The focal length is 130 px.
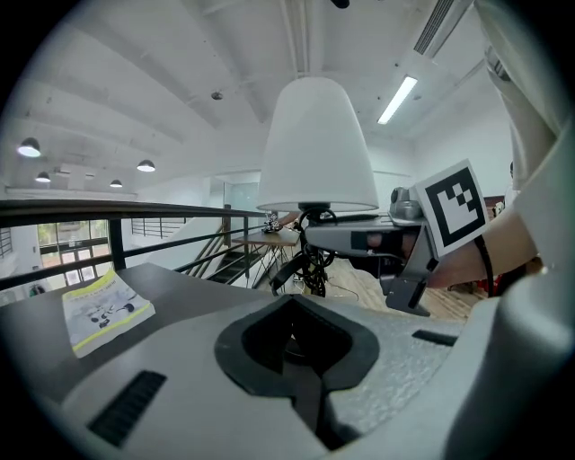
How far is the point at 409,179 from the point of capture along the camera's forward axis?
2.870 metres

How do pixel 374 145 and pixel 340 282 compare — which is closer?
pixel 340 282

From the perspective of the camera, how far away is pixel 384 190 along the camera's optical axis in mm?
3015

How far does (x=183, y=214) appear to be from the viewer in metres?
0.793

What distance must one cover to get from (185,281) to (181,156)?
218.21 inches

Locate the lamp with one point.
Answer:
(317, 145)

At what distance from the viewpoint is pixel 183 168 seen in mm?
3780

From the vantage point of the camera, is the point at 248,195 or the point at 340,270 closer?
the point at 340,270

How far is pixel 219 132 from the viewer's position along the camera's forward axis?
3.444m

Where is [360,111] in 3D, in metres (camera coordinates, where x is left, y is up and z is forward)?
(-1.692, 2.764, 2.371)

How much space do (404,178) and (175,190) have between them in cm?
741.9

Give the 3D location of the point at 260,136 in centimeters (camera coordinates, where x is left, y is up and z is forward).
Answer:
(77.1, 259.6, 330.9)

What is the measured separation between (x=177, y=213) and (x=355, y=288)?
2325mm

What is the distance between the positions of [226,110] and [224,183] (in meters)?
2.825

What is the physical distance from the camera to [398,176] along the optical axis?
9.572ft

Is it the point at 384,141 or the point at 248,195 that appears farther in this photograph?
the point at 248,195

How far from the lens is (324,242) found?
0.157 meters

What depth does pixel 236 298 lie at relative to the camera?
0.342 m
